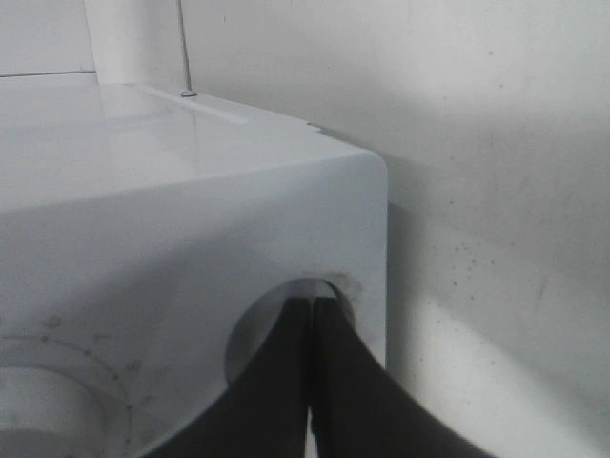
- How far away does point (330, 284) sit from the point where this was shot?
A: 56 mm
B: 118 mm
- B
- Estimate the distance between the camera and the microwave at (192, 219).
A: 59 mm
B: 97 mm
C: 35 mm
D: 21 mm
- B
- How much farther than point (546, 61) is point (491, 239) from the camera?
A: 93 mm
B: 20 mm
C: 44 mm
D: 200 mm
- B
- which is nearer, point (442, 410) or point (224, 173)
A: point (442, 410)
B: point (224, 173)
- B
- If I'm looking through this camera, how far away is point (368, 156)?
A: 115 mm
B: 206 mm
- A
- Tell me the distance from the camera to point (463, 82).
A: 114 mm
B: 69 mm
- A
